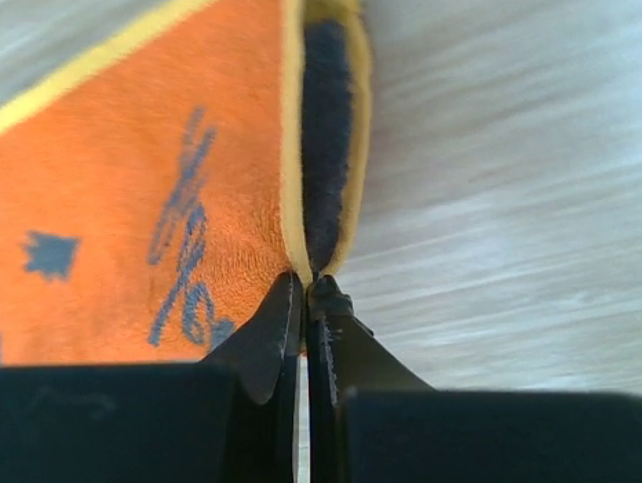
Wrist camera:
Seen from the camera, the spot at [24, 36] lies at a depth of 0.212 m.
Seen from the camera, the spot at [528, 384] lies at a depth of 0.035 m.
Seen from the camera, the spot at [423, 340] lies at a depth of 0.220 m.
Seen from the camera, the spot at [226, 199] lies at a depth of 0.204 m.
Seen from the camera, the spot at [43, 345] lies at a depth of 0.271 m.
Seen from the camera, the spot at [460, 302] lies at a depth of 0.208 m.
